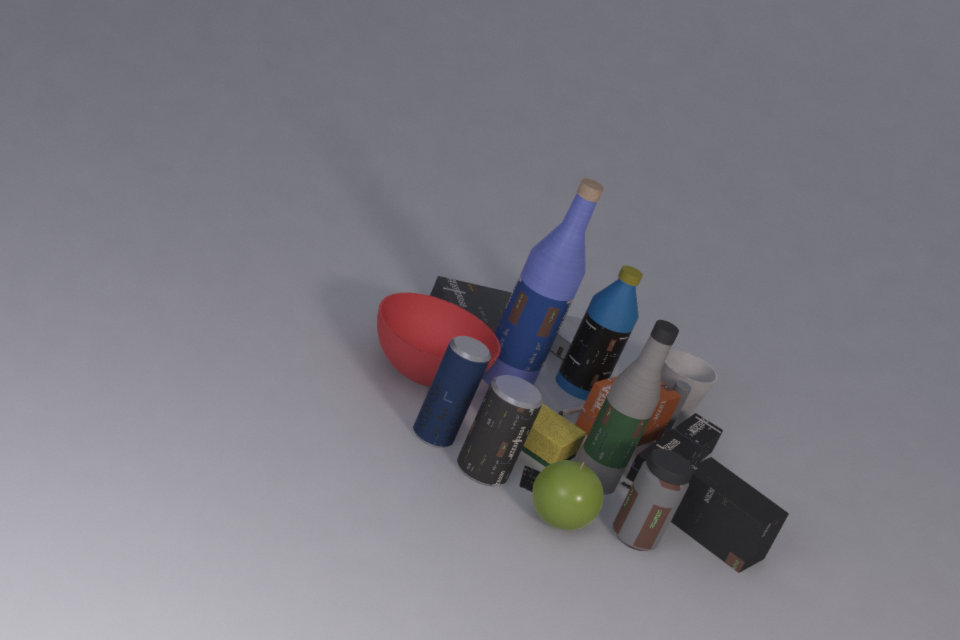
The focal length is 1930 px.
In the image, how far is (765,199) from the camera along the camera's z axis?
3.563 m

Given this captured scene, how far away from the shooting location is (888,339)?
3195mm

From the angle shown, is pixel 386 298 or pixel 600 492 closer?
pixel 600 492

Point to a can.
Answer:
(451, 391)

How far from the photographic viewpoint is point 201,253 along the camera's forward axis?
100.19 inches

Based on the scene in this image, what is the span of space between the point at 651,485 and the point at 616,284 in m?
0.368

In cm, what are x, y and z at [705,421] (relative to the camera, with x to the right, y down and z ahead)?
(30.2, 13.6, 258.8)

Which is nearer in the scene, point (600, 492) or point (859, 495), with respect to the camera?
point (600, 492)

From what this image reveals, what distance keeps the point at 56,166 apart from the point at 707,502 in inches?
38.63

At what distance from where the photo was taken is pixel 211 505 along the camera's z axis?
2059mm

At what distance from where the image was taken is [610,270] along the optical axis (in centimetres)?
300.7

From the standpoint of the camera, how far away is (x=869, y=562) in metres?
2.502

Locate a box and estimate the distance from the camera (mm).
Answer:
(728, 516), 2348 mm

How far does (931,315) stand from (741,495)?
1.125 meters

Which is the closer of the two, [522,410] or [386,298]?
[522,410]

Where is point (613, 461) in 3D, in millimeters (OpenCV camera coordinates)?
(164, 173, 2371)

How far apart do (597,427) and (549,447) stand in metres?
0.067

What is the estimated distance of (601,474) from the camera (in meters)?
2.379

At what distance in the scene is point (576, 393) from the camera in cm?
259.0
